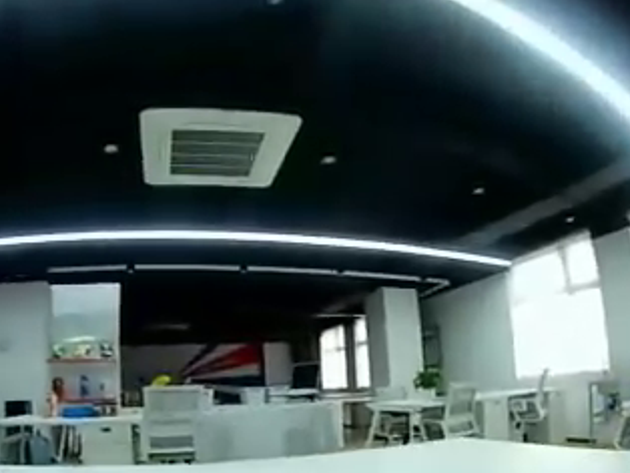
| real distance pixel (247, 185) to pixel (211, 123) | 2.7 ft |
| estimated depth of pixel (498, 399) | 13.1 ft |
| distance camera to pixel (247, 185) | 10.4 ft |
